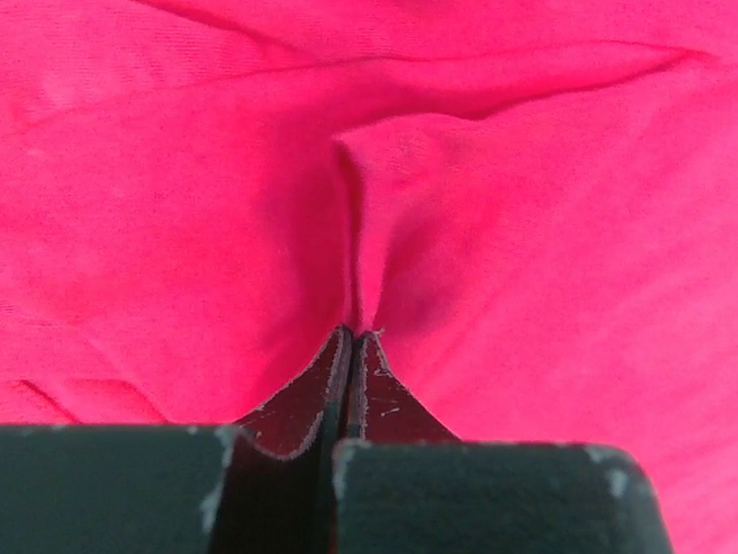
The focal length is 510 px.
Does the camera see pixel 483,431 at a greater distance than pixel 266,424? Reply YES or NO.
YES.
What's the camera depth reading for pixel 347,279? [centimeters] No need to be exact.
15 cm.
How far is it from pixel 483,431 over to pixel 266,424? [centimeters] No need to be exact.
14 cm.
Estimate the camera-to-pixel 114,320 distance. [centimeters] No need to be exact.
14 cm.
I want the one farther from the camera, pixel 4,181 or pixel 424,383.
Pixel 424,383.
